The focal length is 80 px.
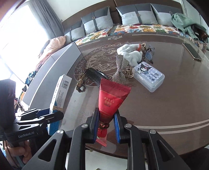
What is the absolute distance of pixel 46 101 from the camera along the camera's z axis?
28.8 cm

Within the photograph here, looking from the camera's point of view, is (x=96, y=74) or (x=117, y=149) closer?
(x=117, y=149)

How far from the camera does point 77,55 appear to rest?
1.573 ft

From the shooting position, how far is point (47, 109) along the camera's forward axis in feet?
0.516

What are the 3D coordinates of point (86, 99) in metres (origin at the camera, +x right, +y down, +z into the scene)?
(-0.064, 0.031, 0.260)

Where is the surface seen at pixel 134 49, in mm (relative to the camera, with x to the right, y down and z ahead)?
(110, -157, 272)

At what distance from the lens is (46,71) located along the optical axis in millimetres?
528

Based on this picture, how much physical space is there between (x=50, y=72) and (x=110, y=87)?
34.4cm

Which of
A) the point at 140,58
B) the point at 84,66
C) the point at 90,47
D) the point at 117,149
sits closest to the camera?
the point at 117,149

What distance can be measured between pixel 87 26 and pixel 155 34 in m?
1.228

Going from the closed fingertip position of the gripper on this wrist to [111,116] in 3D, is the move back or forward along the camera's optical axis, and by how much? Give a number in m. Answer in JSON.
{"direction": "back", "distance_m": 0.023}

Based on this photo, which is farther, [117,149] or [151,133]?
[117,149]

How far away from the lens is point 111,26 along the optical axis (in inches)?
39.40

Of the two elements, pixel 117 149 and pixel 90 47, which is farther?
pixel 90 47

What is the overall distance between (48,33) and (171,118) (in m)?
2.276

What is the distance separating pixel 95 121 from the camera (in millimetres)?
85

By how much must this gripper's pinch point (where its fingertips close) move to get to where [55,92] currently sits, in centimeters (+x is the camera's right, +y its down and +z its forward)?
(-11.4, -3.1, 2.5)

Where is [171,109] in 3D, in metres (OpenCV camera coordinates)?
(0.168, 0.049, 0.149)

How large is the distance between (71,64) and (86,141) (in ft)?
1.542

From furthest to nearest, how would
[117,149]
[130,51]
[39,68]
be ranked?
[39,68] → [130,51] → [117,149]

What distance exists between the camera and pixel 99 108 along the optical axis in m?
0.109

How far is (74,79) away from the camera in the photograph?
35.3 cm

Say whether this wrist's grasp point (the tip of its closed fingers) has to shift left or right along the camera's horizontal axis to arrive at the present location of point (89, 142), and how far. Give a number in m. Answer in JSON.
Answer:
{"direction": "left", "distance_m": 0.017}

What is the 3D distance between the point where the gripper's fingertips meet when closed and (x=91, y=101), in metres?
0.128

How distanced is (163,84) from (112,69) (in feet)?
0.636

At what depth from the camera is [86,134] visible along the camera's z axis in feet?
0.227

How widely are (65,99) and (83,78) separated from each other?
113 millimetres
